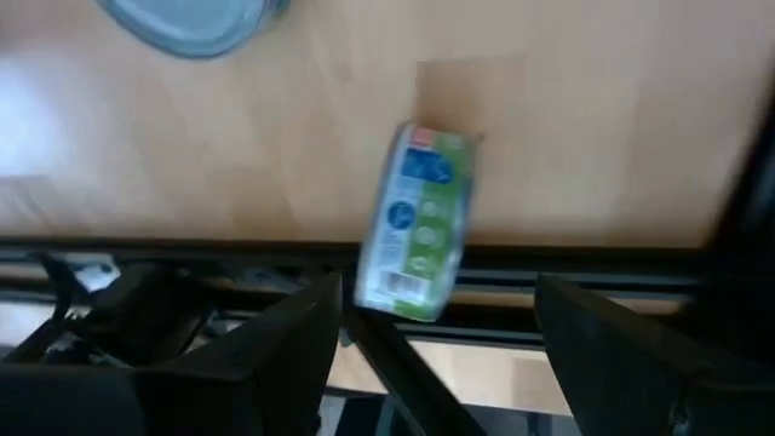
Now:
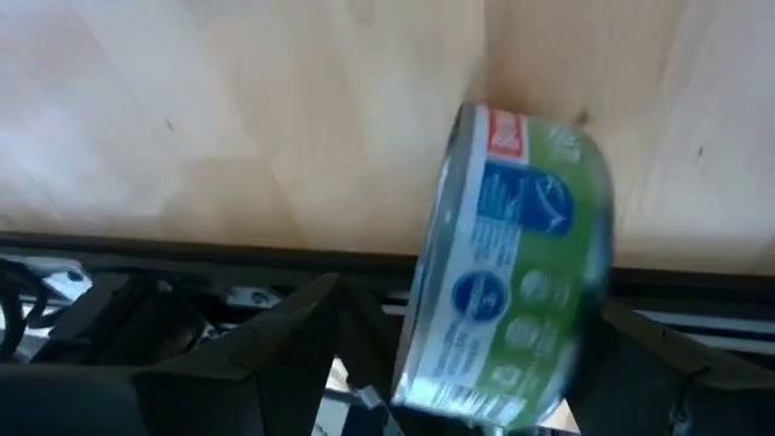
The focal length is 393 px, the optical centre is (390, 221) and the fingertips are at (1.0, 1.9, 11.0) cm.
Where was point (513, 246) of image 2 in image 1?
[419, 189]
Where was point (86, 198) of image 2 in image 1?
[125, 203]
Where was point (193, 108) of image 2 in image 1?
[223, 132]
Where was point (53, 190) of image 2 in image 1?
[99, 197]
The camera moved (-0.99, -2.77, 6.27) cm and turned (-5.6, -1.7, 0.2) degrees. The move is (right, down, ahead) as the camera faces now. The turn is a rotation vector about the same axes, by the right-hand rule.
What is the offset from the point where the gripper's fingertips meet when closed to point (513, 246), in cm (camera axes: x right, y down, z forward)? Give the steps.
Match in image 1: (419, 189)
Lens distortion: small
Without the rotation = (419, 189) rotated by (5.6, 1.7, -0.2) degrees = (431, 150)
Shift in y = 150 - 246 = -96 px
Pixels from centre = 150 - 221 = -71 px
Depth = (focal length × move down - pixels from centre × move ahead) / shift = (393 × (-2.77) - (-71) × 6.27) / (-96) = (-1088.61 - (-445.17)) / (-96) = -643.44 / (-96) = 6.7 cm
Right of the camera = (x - centre x) × depth / focal length = (513 - 390) × 6.7 / 393 = 2.1 cm
Down from the camera = (y - centre y) × depth / focal length = (246 - 221) × 6.7 / 393 = 0.4 cm
From the fingertips = (right, down, depth) - fingertips = (2.1, 0.4, 6.7) - (1.0, 1.9, 11.0) = (1.1, -1.5, -4.3) cm
Would the fingertips close on that exact spot? no
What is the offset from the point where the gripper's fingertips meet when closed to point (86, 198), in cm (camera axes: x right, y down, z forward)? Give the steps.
Match in image 1: (125, 203)
Lens distortion: small
Without the rotation = (125, 203) rotated by (5.6, 1.7, -0.2) degrees = (139, 166)
Shift in x = 139 - 86 = 53 px
Pixels from centre = 139 - 390 = -251 px
Depth = (focal length × move right - pixels from centre × move ahead) / shift = (393 × (-0.99) - (-251) × 6.27) / 53 = (-389.07 - (-1573.77)) / 53 = 1184.7 / 53 = 22.4 cm
Right of the camera ≈ -17.6 cm
Down from the camera ≈ -1.4 cm
From the fingertips = (right, down, depth) - fingertips = (-17.6, -1.4, 22.4) - (1.0, 1.9, 11.0) = (-18.6, -3.3, 11.4) cm
Would the fingertips close on that exact spot? no
